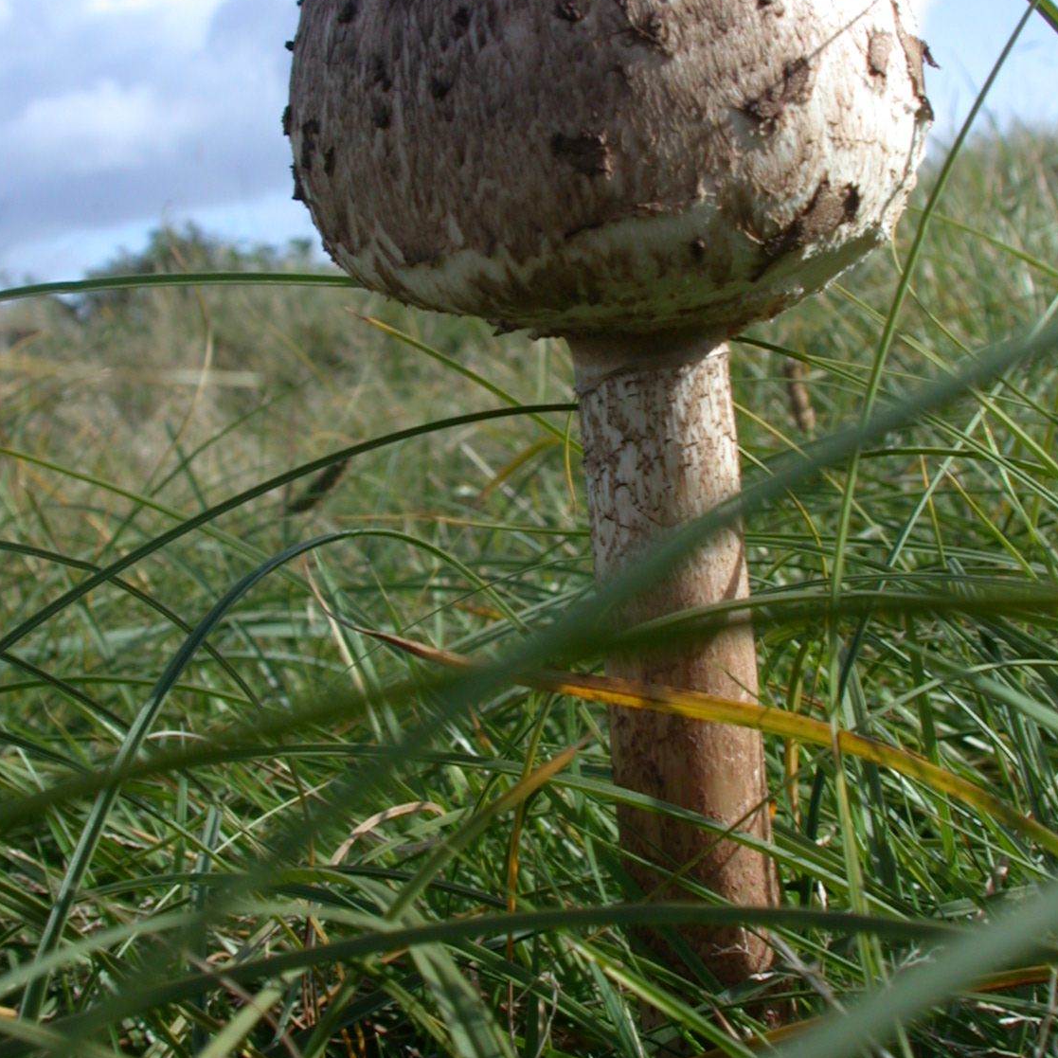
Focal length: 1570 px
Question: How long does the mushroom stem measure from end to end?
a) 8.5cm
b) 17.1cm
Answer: a

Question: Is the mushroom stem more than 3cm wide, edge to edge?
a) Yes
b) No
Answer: b

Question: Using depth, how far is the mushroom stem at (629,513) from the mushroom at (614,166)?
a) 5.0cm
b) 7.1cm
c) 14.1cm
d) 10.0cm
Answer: a

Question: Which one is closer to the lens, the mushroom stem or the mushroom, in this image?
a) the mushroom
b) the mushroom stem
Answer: a

